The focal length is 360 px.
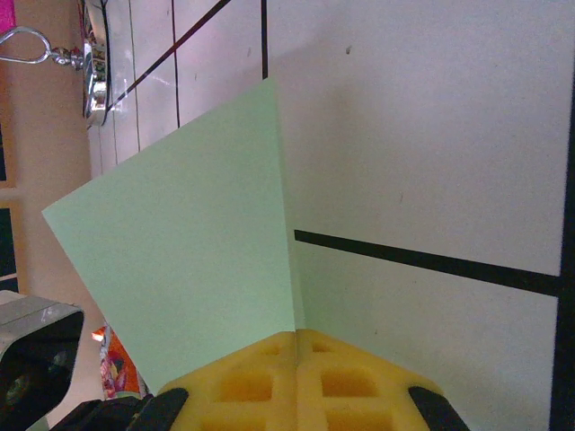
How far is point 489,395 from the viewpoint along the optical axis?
0.254ft

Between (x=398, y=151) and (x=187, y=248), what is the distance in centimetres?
7.8

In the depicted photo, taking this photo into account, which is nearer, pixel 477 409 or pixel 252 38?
pixel 477 409

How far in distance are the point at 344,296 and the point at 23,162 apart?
616 millimetres

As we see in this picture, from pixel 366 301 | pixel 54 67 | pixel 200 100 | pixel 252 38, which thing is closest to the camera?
pixel 366 301

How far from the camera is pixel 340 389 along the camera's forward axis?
72mm

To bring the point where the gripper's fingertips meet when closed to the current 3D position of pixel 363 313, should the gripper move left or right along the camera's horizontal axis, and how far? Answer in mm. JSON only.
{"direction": "right", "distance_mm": 21}

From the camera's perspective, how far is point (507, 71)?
0.226ft

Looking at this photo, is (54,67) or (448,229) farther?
(54,67)

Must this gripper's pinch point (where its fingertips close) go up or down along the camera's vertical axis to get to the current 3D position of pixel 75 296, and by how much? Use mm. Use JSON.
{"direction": "down", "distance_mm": 96}

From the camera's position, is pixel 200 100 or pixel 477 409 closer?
pixel 477 409

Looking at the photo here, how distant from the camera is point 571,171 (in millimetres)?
62

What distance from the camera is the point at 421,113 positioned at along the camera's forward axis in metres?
0.085

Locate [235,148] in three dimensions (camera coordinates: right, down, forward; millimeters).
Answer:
(-17, -23, 115)

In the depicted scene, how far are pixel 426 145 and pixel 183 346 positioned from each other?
0.112 meters

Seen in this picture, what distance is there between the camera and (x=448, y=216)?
81 millimetres

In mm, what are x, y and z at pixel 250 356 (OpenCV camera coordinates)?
(-8, 29, 76)

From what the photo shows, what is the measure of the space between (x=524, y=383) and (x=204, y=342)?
101mm

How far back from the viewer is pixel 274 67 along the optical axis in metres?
0.132

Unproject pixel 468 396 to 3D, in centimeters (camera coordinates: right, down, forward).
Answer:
(4.2, 4.1, 8.1)

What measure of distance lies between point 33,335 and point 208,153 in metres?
0.090

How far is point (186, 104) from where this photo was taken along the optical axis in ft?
0.672

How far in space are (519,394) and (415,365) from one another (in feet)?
0.081

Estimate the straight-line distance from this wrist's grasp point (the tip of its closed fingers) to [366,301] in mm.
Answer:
26

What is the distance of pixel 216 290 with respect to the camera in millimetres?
127

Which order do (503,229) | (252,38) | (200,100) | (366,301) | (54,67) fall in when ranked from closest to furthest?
1. (503,229)
2. (366,301)
3. (252,38)
4. (200,100)
5. (54,67)

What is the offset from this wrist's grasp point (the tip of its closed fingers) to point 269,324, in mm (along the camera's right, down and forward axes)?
(-8, 2, 31)
